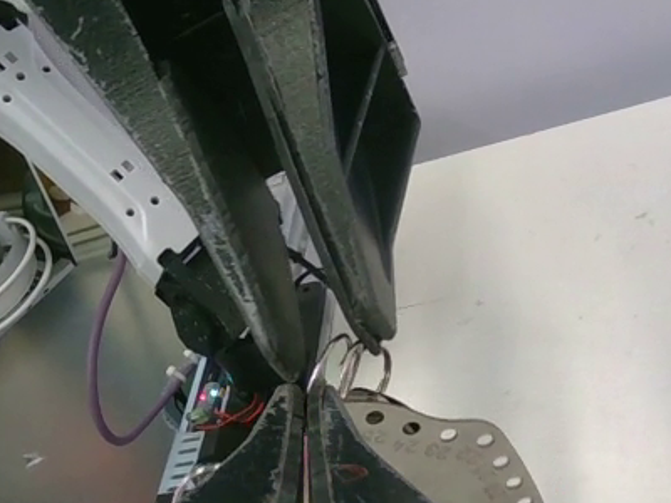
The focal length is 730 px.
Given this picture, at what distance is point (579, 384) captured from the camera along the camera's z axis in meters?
0.47

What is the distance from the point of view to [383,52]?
0.20m

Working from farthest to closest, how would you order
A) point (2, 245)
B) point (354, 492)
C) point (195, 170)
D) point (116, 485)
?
point (2, 245), point (116, 485), point (195, 170), point (354, 492)

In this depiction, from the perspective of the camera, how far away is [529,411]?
1.539ft

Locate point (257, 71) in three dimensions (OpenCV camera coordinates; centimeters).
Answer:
(-1.7, -3.9, 16.0)

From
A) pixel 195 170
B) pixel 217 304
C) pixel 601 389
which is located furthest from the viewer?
pixel 217 304

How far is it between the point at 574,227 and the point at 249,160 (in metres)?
0.46

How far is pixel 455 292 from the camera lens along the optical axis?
0.58m

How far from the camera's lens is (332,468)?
0.313 ft

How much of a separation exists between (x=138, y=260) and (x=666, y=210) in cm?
39.8

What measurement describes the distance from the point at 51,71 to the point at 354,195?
0.39 meters

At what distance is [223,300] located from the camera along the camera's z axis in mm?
494

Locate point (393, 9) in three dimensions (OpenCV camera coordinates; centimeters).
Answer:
(5.4, -22.7, 70.7)

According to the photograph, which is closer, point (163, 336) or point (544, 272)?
point (544, 272)

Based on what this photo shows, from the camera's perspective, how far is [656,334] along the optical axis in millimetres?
479

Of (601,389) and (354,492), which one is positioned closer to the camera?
(354,492)

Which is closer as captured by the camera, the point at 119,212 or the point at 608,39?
the point at 119,212

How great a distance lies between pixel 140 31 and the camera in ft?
0.53

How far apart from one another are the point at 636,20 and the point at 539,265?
275mm

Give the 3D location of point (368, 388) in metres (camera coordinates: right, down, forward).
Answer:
(0.024, 0.100, 0.524)

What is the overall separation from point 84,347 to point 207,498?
26.84 inches

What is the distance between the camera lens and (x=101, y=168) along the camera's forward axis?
1.595 ft

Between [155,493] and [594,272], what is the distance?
1.216 feet
